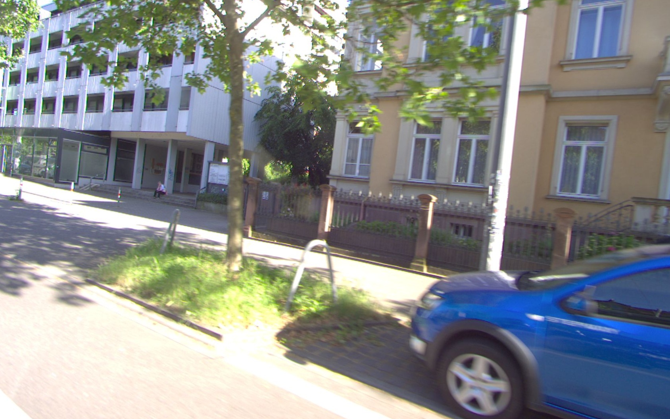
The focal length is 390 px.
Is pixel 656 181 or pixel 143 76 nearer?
pixel 143 76

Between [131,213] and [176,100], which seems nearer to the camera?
[131,213]

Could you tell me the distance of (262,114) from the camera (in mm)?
27227

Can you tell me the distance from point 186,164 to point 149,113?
7.07 meters

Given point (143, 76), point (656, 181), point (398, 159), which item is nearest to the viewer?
point (143, 76)

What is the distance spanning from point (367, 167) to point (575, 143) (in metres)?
6.84

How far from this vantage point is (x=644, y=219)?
28.9 ft

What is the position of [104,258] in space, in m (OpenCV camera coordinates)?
(-4.13, 0.85, 7.19)

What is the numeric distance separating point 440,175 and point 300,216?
4712 millimetres

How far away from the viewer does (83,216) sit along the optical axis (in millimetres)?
13682

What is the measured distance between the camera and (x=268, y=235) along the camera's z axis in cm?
1244

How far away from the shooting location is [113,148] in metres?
32.4

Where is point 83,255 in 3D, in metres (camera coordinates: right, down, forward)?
(-4.57, 0.81, 7.32)

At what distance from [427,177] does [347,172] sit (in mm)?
3290

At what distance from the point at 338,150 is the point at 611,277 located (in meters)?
12.9

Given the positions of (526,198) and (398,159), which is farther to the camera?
(398,159)

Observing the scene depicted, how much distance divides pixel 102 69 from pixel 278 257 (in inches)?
195

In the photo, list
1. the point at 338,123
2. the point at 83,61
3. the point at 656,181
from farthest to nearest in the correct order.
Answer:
the point at 338,123, the point at 656,181, the point at 83,61

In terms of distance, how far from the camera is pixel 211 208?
22360 millimetres

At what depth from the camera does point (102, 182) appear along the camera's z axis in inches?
1262

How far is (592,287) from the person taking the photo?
2706mm

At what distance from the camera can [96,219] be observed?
13.4 meters

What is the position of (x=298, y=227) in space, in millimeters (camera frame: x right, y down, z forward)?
(-1118, 557, 12370)
